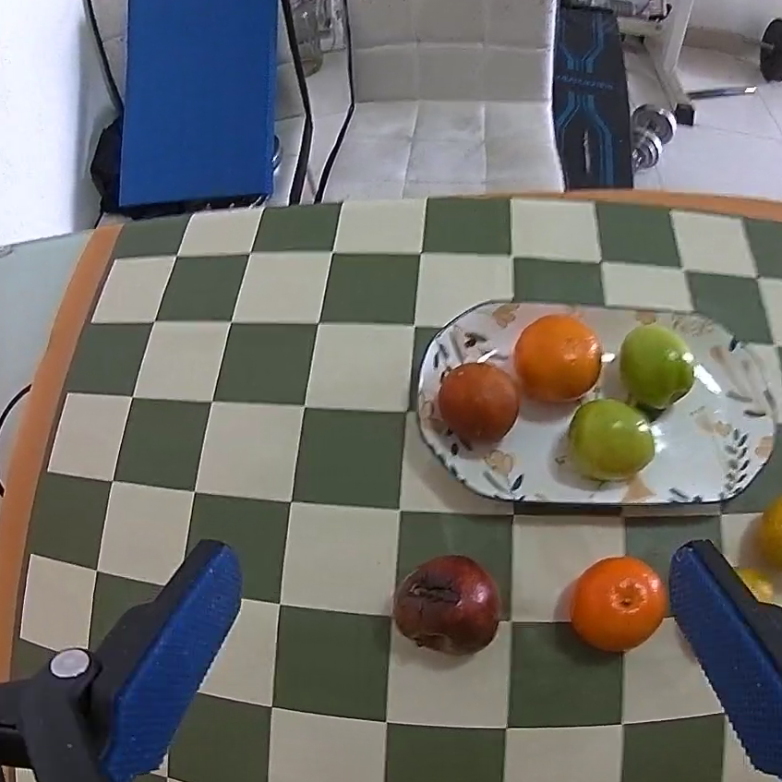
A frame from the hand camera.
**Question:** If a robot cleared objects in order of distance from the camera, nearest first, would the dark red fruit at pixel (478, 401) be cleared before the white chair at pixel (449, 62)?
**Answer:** Yes.

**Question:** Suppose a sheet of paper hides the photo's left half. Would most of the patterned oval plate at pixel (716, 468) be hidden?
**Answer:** No.

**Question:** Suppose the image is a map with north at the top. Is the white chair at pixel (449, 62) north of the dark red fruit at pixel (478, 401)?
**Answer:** Yes.

